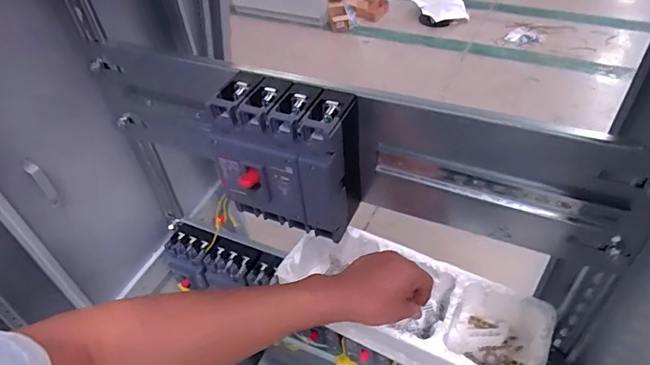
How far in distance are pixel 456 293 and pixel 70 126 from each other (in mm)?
595

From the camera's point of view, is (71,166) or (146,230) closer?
(71,166)

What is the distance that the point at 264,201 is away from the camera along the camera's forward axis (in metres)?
0.519

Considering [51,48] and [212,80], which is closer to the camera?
[212,80]

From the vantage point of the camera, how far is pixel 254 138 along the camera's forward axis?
1.530ft

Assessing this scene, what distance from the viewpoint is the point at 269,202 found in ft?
1.691

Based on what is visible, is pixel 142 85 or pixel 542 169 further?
pixel 142 85

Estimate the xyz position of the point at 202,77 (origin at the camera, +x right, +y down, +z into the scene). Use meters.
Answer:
(-0.141, -0.121, 0.528)

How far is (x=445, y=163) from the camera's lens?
18.55 inches

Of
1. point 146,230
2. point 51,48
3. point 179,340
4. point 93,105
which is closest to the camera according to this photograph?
point 179,340

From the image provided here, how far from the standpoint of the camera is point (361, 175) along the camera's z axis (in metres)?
0.532

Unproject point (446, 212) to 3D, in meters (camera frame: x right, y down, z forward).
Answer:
(0.138, 0.034, 0.522)

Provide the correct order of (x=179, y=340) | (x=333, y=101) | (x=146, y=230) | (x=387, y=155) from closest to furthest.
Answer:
(x=179, y=340) < (x=333, y=101) < (x=387, y=155) < (x=146, y=230)

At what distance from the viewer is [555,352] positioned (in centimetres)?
61.3

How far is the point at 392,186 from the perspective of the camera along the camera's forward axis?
0.529 meters

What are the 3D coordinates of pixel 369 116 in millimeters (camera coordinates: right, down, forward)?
(46, -68, 471)

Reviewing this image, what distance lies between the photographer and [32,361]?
299 mm

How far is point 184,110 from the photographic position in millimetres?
589

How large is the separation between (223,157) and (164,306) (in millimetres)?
162

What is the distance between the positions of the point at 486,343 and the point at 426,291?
0.120 meters

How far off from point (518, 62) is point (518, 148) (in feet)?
7.932

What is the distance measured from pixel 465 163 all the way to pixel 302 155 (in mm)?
164

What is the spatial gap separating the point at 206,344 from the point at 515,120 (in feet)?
1.125
